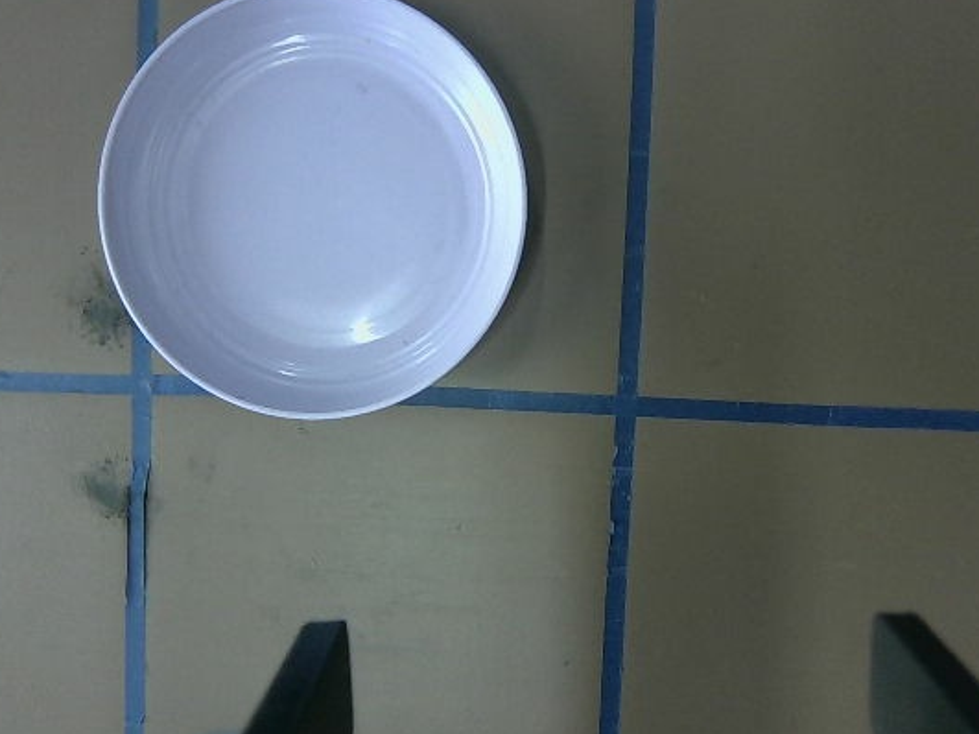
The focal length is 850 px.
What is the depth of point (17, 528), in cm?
43.1
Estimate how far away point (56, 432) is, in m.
0.428
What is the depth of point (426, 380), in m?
0.396
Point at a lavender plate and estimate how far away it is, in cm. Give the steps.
Pixel: (314, 200)
Edges: (98, 201), (526, 201)
Apparent span = 526 - 98 = 428 px
Physical span: about 20.0 cm
Distance from the camera = focal length * physical span / apparent span = 850 * 20.0 / 428 = 39.7 cm
